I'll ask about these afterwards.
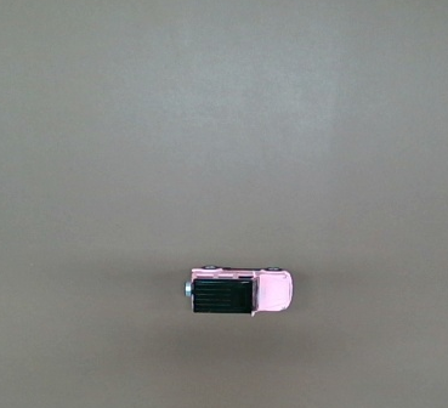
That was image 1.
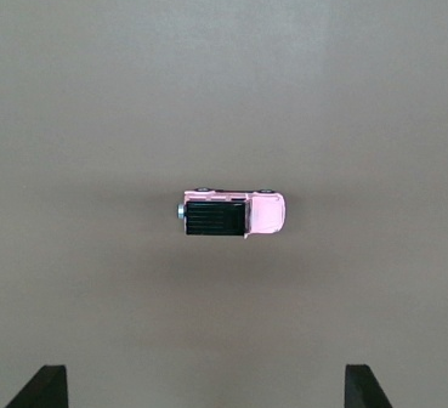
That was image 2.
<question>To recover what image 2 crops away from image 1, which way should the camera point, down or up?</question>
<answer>up</answer>
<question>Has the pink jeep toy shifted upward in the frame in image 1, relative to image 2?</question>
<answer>no</answer>
